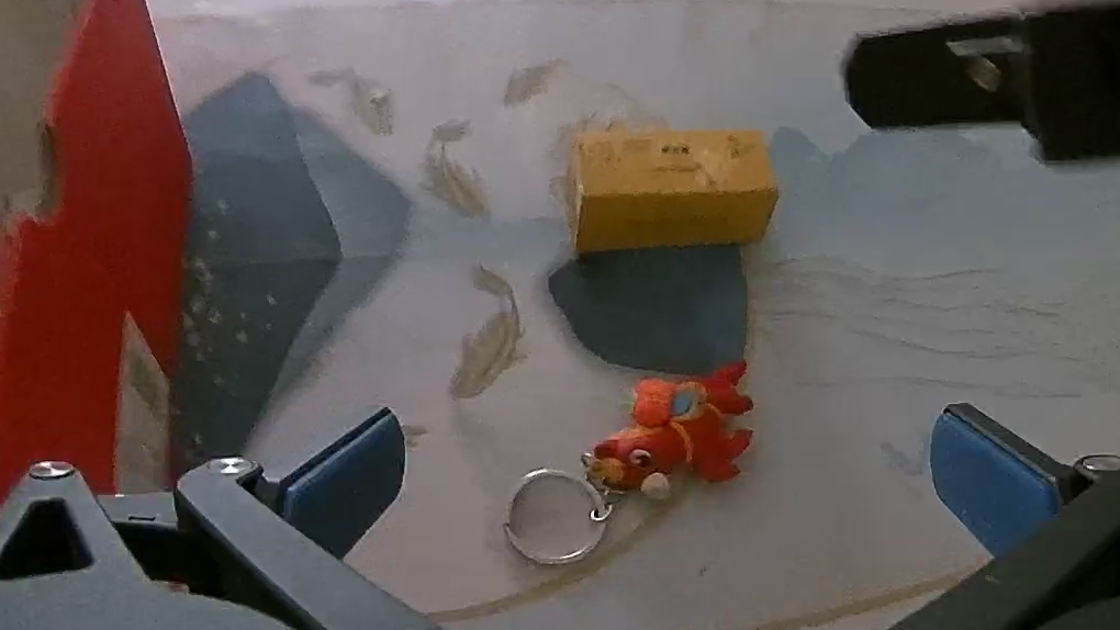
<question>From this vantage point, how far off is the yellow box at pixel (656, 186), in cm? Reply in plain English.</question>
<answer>The range from the camera to the yellow box at pixel (656, 186) is 27.6 centimeters.</answer>
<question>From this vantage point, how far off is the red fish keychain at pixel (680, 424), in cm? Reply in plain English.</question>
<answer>The range from the camera to the red fish keychain at pixel (680, 424) is 24.2 centimeters.</answer>
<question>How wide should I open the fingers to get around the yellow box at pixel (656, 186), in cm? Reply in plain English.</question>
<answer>For the yellow box at pixel (656, 186), the width is 4.1 centimeters.</answer>
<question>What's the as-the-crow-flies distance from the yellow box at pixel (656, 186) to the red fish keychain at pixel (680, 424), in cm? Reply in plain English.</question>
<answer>Between the yellow box at pixel (656, 186) and the red fish keychain at pixel (680, 424), the distance is 8.1 centimeters.</answer>
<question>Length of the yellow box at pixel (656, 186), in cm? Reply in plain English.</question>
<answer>Judging from the image, the yellow box at pixel (656, 186) is about 7.1 centimeters long.</answer>
